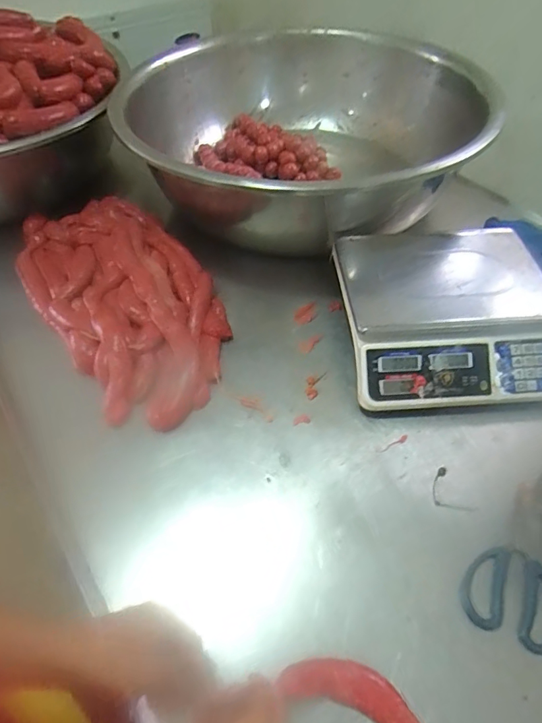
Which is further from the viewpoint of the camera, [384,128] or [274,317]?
[384,128]

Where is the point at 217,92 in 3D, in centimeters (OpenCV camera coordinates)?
(-13.2, -67.0, 114.0)

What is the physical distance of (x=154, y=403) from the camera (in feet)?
2.267

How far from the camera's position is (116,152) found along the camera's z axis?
106.5 centimetres

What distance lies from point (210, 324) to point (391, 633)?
51.2 centimetres

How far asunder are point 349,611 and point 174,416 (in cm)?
35.0

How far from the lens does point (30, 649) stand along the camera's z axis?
36.6cm

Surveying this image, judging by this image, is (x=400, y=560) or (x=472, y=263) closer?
(x=400, y=560)

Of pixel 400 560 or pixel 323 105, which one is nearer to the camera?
pixel 400 560

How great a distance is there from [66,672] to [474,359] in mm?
611

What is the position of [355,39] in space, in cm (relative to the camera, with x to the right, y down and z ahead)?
(19.9, -75.7, 107.7)

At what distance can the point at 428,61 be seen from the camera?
0.965 m

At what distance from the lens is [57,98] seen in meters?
0.883

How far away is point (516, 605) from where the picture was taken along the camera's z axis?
0.526 meters

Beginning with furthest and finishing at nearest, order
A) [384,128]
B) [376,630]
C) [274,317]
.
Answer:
1. [384,128]
2. [274,317]
3. [376,630]

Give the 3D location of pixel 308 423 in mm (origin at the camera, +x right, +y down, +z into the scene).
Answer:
(55, 91, 675)

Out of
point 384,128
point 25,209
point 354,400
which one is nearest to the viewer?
point 354,400

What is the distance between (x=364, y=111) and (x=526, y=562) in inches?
43.34

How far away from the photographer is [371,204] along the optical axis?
0.781 metres

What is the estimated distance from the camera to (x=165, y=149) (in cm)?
103.3

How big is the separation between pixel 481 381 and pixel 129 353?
0.537 m

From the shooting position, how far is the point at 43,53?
0.972m

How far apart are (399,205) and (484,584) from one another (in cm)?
60.9
